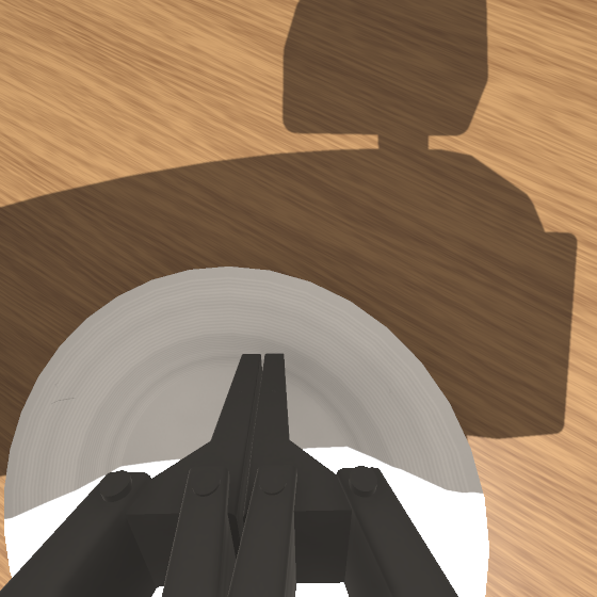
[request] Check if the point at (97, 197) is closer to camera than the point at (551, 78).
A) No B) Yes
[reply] A)
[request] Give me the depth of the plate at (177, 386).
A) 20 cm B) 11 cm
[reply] B)
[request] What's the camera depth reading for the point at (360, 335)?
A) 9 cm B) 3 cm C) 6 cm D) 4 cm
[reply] A)
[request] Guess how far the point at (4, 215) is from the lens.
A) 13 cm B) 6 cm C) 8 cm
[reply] A)
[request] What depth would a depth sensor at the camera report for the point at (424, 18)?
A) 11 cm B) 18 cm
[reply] A)
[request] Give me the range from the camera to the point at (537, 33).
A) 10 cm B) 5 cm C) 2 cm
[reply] A)
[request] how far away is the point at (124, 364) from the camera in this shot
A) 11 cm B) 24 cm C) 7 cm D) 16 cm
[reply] A)
